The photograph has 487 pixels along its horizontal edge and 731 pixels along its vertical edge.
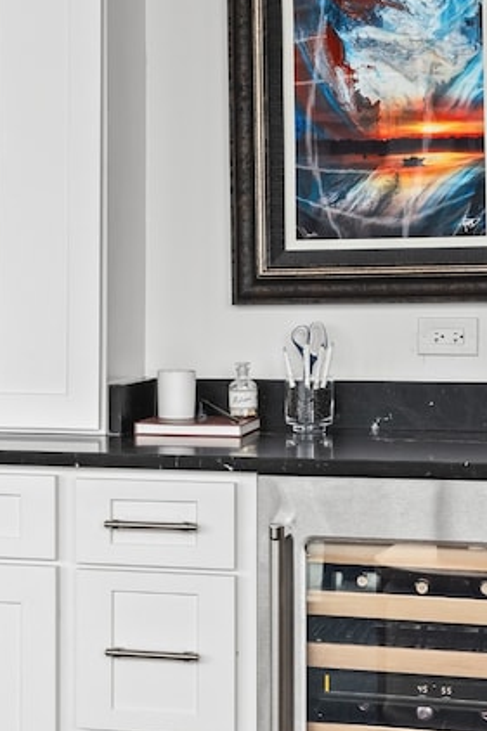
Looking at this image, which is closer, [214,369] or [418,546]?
[418,546]

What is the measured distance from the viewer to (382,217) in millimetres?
3417

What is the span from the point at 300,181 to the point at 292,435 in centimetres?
59

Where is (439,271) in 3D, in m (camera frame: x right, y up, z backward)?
(0.44, 0.21, -3.37)

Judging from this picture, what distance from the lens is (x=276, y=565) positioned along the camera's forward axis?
9.40 feet

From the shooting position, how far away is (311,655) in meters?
2.91

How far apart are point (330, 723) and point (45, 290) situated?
113cm

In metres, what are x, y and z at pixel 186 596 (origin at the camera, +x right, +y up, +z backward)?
(-0.11, -0.45, -2.93)

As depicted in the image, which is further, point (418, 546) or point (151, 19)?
point (151, 19)

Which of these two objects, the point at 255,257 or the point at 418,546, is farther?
the point at 255,257

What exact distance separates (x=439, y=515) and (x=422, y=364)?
671 mm

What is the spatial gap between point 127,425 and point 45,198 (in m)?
0.53

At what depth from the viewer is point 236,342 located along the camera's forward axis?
140 inches

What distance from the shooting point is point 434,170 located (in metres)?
3.39

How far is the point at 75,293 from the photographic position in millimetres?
3303

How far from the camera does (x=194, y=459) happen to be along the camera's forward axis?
2.90m

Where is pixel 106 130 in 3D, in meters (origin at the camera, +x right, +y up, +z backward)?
(-0.30, 0.51, -3.27)

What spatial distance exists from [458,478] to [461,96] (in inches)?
39.1

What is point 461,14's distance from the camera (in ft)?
11.0

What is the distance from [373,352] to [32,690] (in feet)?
3.58

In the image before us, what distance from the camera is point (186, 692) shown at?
9.61ft
